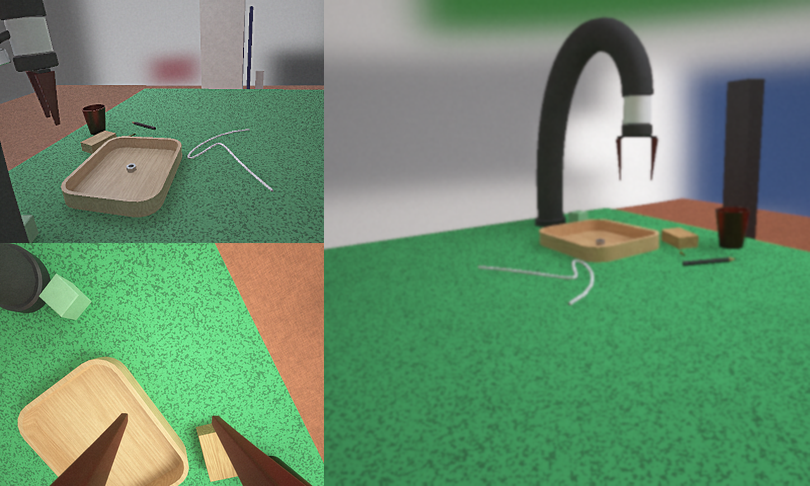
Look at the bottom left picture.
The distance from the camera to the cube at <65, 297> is 203 mm.
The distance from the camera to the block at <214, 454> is 248 mm.
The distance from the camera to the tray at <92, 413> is 266 mm.
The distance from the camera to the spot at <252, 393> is 256 mm.
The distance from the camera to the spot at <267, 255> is 1010 mm.
